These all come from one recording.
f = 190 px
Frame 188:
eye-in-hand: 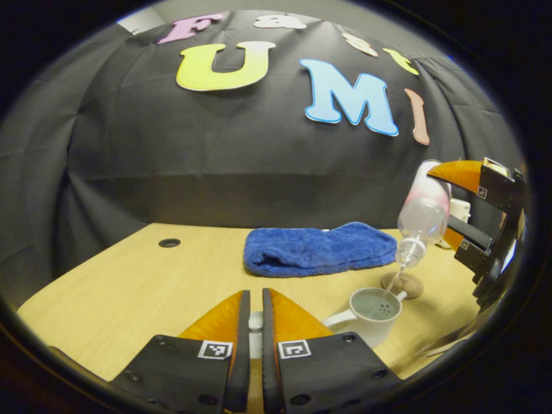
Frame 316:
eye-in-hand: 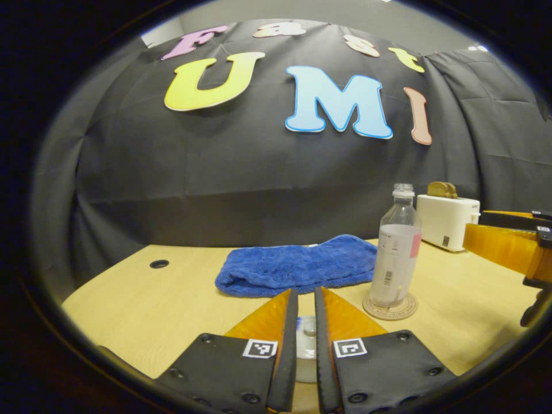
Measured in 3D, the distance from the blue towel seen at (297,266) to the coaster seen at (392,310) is 20.5 cm.
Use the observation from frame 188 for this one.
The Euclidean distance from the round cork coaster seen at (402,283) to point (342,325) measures 21.4 cm.
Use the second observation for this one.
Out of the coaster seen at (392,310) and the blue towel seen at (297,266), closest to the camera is the coaster.
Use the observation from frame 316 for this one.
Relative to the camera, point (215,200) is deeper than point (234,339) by 46.9 cm.
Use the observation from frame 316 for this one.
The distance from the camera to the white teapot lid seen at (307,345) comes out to 6.8 cm.
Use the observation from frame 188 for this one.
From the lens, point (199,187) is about 52.2 cm away.
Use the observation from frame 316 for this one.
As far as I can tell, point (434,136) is 50.6 cm from the camera.
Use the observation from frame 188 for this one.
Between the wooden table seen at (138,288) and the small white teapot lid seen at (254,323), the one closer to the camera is the small white teapot lid.
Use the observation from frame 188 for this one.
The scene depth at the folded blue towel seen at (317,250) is 36.3 cm.
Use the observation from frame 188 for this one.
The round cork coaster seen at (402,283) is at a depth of 25.6 cm.
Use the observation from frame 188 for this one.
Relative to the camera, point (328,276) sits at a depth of 32.0 cm.
